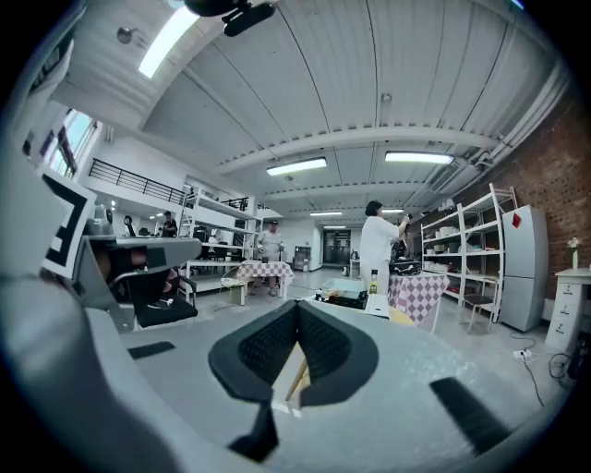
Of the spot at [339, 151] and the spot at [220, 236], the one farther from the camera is the spot at [220, 236].
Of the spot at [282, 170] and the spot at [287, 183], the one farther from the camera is the spot at [287, 183].
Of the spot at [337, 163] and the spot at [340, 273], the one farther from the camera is the spot at [340, 273].
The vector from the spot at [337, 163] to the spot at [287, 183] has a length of 1.55 m.
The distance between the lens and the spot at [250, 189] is 4.23 m.
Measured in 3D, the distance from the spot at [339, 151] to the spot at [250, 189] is 2.98 m.
